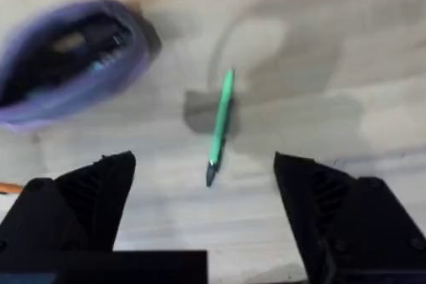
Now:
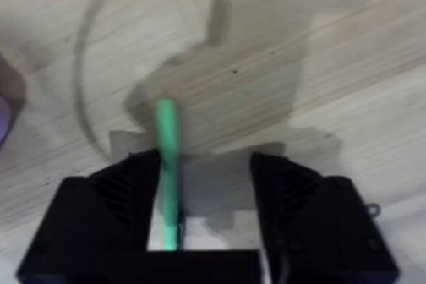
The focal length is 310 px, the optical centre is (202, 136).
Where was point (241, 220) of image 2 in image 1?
[255, 150]
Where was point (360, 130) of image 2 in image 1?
[334, 108]
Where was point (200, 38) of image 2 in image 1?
[257, 39]
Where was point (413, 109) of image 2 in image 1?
[365, 102]
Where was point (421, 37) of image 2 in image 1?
[374, 62]
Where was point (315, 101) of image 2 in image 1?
[311, 86]
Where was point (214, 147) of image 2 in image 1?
[250, 102]
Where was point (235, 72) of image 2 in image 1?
[271, 61]
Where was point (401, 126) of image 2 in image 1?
[357, 110]
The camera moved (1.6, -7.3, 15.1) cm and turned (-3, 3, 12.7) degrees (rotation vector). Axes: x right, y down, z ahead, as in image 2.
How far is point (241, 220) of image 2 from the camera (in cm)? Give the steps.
In image 1: (255, 150)
Lens distortion: small
With the camera's turn undone = (255, 150) rotated by (3, -3, -12.7) degrees = (239, 124)
Disparity in y = 124 − 220 = -96 px
Pixels from centre = 124 − 136 = -12 px
Depth = (focal length × move down − pixels from centre × move ahead) ÷ disparity = (310 × (-7.3) − (-12) × 15.1) ÷ (-96) = (-2263 − (-181.2)) ÷ (-96) = -2081.8 ÷ (-96) = 21.7 cm
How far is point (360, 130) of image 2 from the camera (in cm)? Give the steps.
In image 1: (334, 108)
Lens distortion: small
With the camera's turn undone = (334, 108) rotated by (3, -3, -12.7) degrees = (305, 66)
Disparity in y = 66 − 130 = -64 px
Pixels from centre = 66 − 136 = -70 px
Depth = (focal length × move down − pixels from centre × move ahead) ÷ disparity = (310 × (-7.3) − (-70) × 15.1) ÷ (-64) = (-2263 − (-1057)) ÷ (-64) = -1206 ÷ (-64) = 18.8 cm
